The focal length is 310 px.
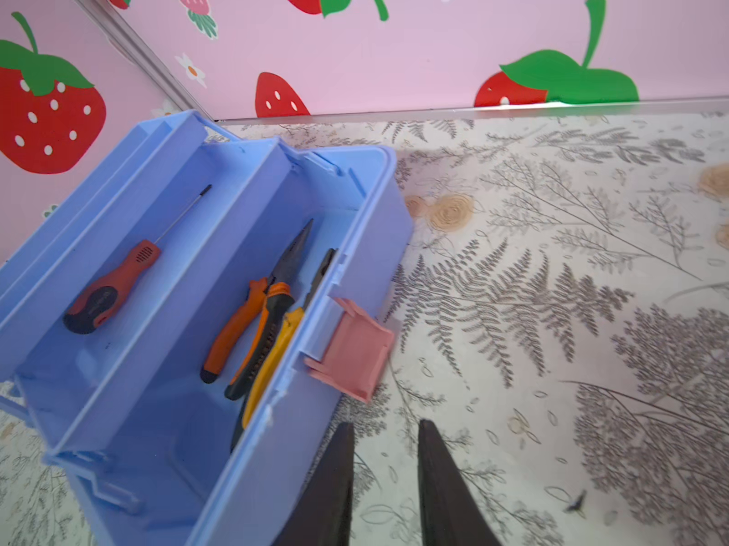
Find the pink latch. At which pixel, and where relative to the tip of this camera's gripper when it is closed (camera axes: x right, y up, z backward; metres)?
[350, 349], offset (-0.014, 0.002, -0.106)

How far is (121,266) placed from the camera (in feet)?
0.90

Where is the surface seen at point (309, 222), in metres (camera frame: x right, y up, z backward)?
(-0.054, 0.048, -0.312)

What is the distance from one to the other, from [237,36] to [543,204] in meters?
0.49

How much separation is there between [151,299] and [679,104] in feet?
1.46

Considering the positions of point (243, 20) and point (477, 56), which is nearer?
point (477, 56)

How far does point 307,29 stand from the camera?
0.39 m

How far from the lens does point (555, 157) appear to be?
0.786ft

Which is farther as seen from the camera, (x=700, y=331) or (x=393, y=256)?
(x=393, y=256)

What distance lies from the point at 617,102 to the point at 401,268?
9.64 inches

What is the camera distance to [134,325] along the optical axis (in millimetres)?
254

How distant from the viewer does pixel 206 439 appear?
259 mm

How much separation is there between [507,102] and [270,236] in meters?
0.28

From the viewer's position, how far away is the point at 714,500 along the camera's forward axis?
0.400 feet

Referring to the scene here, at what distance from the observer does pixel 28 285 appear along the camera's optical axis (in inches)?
10.24

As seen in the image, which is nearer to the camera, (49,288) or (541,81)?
(49,288)

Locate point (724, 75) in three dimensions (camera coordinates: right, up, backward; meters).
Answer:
(0.270, 0.139, -0.208)

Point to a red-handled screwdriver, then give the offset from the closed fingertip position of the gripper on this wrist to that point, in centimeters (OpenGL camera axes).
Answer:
(113, 283), offset (-21.1, 4.0, -17.3)

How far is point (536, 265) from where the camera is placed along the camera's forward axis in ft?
0.67

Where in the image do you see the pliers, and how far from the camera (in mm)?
[271, 333], 268 mm
